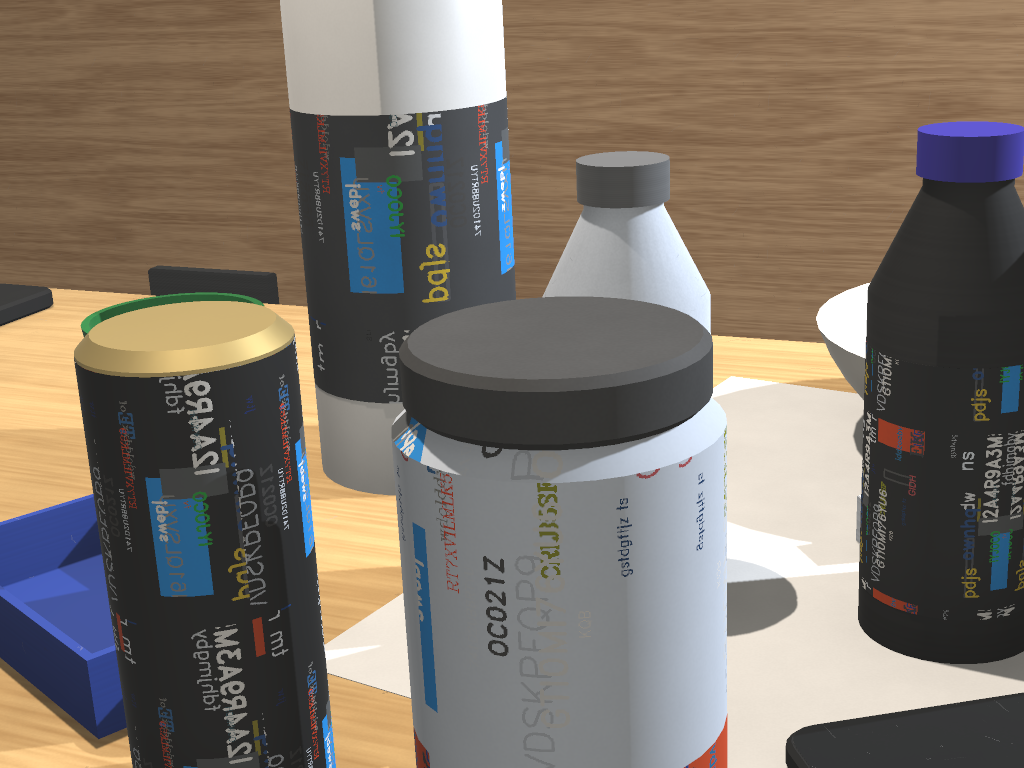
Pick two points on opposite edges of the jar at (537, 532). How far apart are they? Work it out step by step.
Physical span ≈ 7.1 cm
Edge pixels: (399, 532), (726, 532)
Apparent span = 726 − 399 = 327 px
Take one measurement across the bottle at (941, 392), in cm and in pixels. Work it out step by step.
Physical span ≈ 16.3 cm
Edge pixels: (941, 123), (941, 662)
Apparent span = 662 − 123 = 539 px
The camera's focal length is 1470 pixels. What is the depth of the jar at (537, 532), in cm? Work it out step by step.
Distance = focal length × physical span / apparent span = 1470 × 7.1 / 327 = 31.9 cm
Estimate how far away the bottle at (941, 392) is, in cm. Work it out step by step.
Distance = focal length × physical span / apparent span = 1470 × 16.3 / 539 = 44.5 cm
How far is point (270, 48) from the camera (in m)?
3.208
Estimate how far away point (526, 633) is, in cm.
30.2
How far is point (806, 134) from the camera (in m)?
2.838
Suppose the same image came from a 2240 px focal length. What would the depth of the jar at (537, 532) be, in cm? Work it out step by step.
Distance = focal length × physical span / apparent span = 2240 × 7.1 / 327 = 48.6 cm
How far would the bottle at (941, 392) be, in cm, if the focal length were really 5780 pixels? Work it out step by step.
Distance = focal length × physical span / apparent span = 5780 × 16.3 / 539 = 174.8 cm
